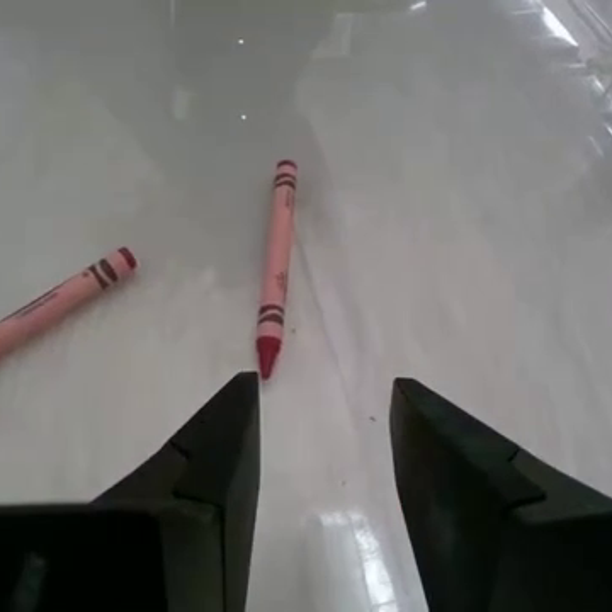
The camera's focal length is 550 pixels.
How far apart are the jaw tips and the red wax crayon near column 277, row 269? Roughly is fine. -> 9 centimetres
